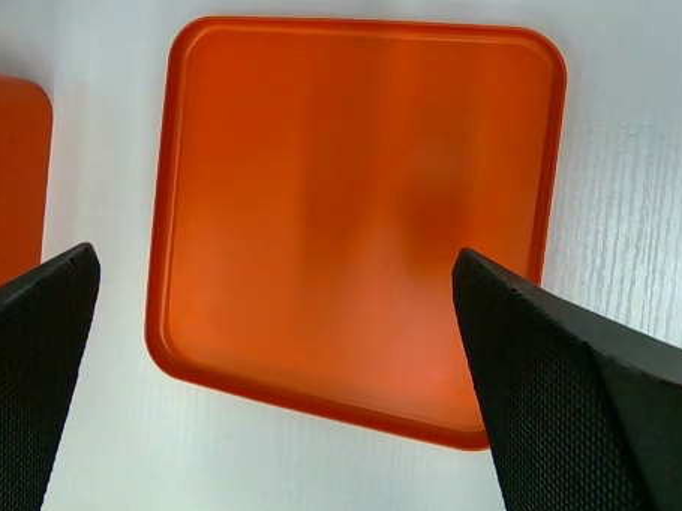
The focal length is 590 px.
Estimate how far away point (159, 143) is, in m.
0.310
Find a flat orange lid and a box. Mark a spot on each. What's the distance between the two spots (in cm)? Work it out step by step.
Flat orange lid: at (358, 222), depth ≈ 27.8 cm
Box: at (5, 176), depth ≈ 30.4 cm
Difference across the image ≈ 18.2 cm
Depth difference = 30.4 - 27.8 = 2.6 cm
Distance = sqrt(difference across the image^2 + depth difference^2) = sqrt(18.2^2 + 2.6^2) = 18.4 cm
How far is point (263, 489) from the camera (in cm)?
30.1
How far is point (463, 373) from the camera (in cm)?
26.6
